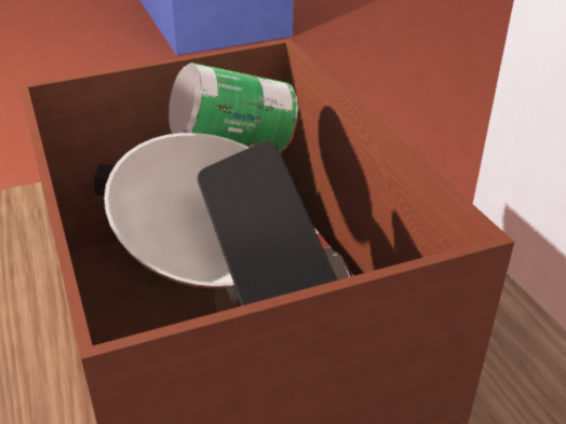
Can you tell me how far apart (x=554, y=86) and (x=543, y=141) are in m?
0.090

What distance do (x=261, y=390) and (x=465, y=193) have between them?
5.476 ft

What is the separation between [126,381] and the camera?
1.394ft

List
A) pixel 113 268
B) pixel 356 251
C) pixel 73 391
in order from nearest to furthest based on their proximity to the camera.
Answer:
1. pixel 73 391
2. pixel 356 251
3. pixel 113 268

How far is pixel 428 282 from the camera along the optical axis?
483mm

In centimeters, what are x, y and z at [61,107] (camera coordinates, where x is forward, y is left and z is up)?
(72.3, 23.3, 11.0)

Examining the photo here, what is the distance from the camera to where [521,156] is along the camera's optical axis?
1.166 metres

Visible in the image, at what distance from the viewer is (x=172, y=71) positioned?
2.462 ft

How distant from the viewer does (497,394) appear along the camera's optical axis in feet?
2.175

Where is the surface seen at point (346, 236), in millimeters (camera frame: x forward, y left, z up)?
(748, -67, -26)

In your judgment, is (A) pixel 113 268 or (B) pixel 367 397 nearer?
(B) pixel 367 397

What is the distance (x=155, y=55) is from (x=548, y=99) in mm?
2078

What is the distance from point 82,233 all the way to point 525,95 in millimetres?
719

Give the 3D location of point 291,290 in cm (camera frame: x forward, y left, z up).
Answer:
(53.1, -0.6, -6.0)

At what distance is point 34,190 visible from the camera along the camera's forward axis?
3.078 ft

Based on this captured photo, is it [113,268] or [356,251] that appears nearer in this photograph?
[356,251]

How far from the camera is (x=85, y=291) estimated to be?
0.768m

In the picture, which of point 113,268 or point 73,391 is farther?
point 113,268

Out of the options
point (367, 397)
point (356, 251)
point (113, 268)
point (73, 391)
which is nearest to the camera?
point (367, 397)

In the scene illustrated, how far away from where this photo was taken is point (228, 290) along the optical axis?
1.901 feet

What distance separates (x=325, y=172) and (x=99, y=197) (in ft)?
0.863

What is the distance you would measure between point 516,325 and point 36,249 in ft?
1.818

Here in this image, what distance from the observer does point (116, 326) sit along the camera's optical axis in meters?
0.724
